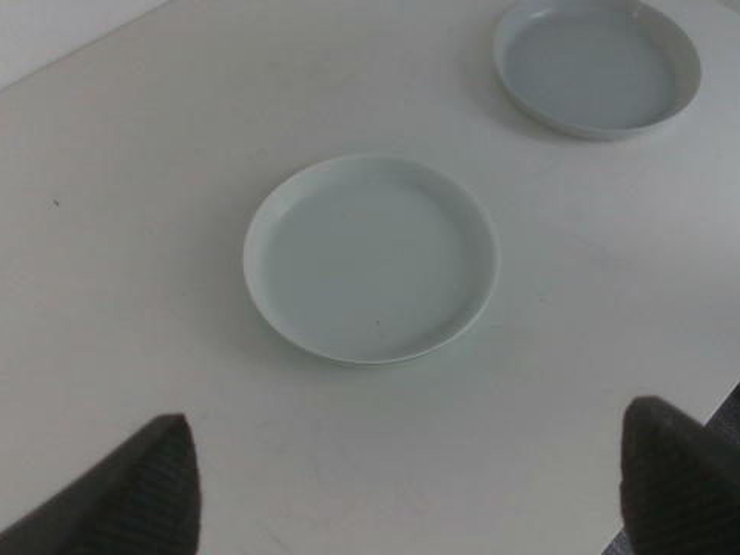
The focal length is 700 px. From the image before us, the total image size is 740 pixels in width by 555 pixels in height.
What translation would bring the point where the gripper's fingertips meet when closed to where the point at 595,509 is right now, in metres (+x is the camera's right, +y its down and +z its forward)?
(0.133, 0.113, 0.312)

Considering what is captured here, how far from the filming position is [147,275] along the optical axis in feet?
1.741

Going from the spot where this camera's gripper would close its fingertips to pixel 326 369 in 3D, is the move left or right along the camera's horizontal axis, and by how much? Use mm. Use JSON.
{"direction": "left", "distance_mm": 38}

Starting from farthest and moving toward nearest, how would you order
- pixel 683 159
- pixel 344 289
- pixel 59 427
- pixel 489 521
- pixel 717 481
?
pixel 683 159
pixel 344 289
pixel 59 427
pixel 489 521
pixel 717 481

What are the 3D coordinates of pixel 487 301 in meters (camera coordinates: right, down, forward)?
(0.083, 0.017, 0.488)

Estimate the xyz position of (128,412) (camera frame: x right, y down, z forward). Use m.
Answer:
(-0.159, 0.089, 0.469)

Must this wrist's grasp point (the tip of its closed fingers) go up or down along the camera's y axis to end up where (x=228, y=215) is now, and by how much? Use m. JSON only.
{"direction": "up", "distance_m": 0.081}

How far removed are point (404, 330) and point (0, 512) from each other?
0.277m

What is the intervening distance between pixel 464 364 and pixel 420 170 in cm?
17.3

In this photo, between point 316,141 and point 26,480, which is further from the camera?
point 316,141

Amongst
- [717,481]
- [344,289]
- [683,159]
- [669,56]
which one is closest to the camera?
[717,481]

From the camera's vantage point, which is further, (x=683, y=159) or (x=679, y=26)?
(x=679, y=26)

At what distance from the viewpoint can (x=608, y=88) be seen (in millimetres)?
637

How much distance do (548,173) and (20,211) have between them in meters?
0.427

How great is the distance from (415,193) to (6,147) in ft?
1.138

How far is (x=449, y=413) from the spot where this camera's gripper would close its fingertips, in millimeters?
355

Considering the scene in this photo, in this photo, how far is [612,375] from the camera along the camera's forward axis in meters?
0.480

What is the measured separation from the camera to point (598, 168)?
0.584 metres

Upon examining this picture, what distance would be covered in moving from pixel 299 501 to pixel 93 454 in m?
0.137

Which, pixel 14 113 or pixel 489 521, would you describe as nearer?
pixel 489 521

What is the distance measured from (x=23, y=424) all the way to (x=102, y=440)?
5.4 cm

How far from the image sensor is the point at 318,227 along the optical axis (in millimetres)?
550

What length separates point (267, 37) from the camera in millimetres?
695

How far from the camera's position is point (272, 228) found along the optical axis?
1.784 ft

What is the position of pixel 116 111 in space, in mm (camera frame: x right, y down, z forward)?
(-225, -147, 629)

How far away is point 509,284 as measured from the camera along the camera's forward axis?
522mm

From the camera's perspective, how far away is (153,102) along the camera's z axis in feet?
2.091
